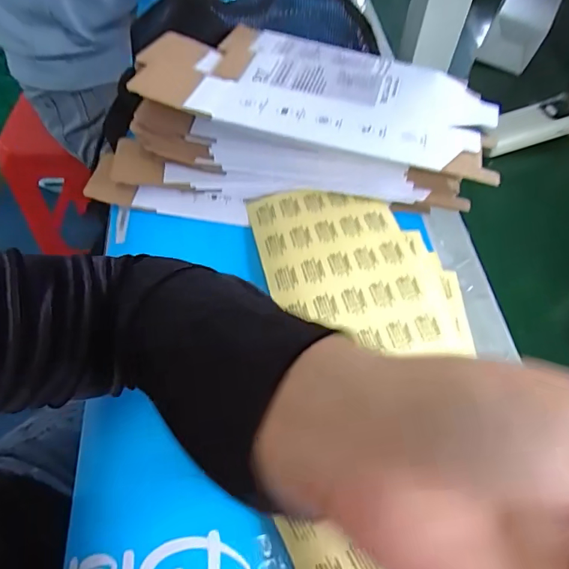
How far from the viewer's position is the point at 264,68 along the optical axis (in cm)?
38.8

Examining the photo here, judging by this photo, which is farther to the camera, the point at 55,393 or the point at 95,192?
the point at 95,192

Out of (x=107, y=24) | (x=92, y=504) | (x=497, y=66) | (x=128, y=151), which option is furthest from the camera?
(x=107, y=24)

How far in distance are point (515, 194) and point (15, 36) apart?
765 millimetres

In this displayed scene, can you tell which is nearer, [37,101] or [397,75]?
[397,75]

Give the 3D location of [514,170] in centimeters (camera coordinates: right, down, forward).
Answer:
(26.6, -13.1, 51.6)

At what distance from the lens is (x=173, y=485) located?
11.46 inches

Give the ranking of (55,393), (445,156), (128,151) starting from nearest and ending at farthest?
(55,393)
(445,156)
(128,151)

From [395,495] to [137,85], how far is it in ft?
1.111

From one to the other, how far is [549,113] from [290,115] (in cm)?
32.8

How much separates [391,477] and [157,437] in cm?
22.6

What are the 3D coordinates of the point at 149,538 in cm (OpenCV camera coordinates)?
(-8.4, 15.8, 27.8)

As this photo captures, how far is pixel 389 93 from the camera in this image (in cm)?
37.5

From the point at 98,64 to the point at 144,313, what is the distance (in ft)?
2.196

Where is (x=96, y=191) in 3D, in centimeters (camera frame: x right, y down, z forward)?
(-17.6, -8.8, 41.8)

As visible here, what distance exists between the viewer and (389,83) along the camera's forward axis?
1.253ft

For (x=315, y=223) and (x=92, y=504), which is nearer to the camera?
(x=92, y=504)

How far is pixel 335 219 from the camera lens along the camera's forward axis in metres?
0.399

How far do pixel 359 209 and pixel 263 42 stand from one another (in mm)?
183

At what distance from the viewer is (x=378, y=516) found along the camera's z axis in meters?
0.112

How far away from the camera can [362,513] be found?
11.4 cm

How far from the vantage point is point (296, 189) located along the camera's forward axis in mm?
416

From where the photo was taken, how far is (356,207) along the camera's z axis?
15.96 inches
